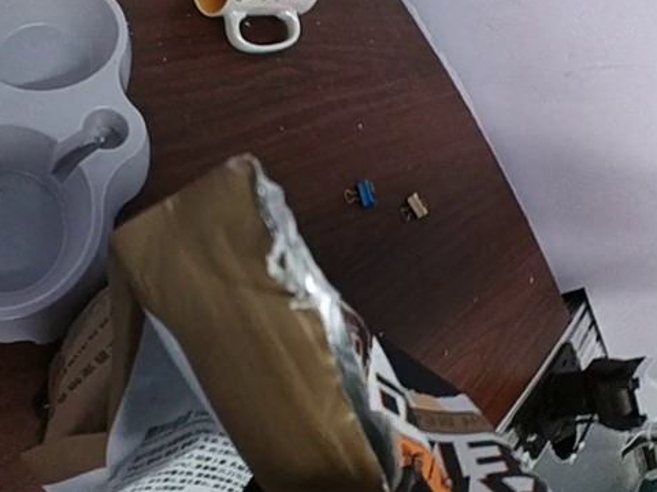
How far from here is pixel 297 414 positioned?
0.243ft

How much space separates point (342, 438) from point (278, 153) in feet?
1.253

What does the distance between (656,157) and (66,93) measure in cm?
70.0

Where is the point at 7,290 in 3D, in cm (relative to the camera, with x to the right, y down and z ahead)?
(-21.5, 2.9, 25.7)

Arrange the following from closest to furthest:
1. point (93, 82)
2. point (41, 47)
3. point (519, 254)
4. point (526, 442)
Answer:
1. point (93, 82)
2. point (41, 47)
3. point (526, 442)
4. point (519, 254)

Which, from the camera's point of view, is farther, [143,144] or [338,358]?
[143,144]

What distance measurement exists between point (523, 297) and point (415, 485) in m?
0.575

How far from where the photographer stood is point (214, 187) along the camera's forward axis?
7.9 cm

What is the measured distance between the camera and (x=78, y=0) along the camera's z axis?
0.315m

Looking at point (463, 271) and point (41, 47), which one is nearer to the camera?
point (41, 47)

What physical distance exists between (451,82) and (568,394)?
0.480 metres

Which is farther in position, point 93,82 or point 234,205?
point 93,82

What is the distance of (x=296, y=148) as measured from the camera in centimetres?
44.8

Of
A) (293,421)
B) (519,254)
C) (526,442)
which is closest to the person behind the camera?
(293,421)

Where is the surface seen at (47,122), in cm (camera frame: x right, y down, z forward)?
(-19.0, -8.4, 26.5)

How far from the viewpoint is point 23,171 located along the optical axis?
28.0 centimetres

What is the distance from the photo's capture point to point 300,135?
45.6cm

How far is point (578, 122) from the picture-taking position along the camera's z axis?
1.969 feet

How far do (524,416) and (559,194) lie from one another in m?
0.348

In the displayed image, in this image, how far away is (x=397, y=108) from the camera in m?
0.562

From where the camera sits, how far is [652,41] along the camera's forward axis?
1.573 ft

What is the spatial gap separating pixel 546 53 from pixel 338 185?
1.341ft

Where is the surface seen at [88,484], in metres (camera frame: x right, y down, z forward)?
(-0.069, 0.068, 0.108)
